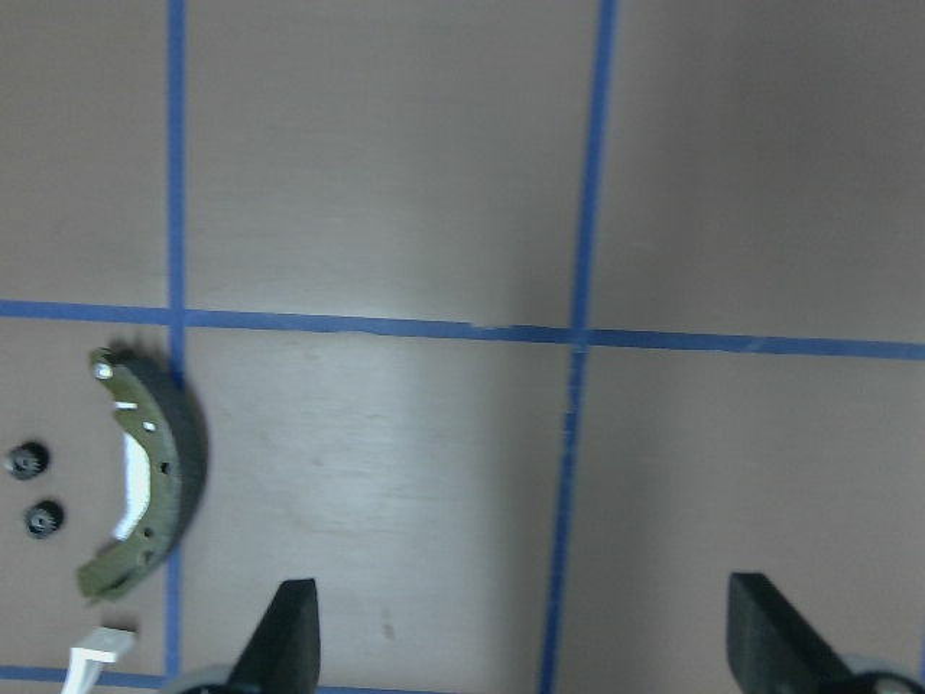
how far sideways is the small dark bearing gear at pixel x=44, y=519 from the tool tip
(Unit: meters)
0.276 m to the left

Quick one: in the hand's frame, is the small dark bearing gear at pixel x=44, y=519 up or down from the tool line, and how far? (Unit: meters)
0.076 m down

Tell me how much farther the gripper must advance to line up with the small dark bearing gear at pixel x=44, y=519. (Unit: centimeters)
24.4 cm

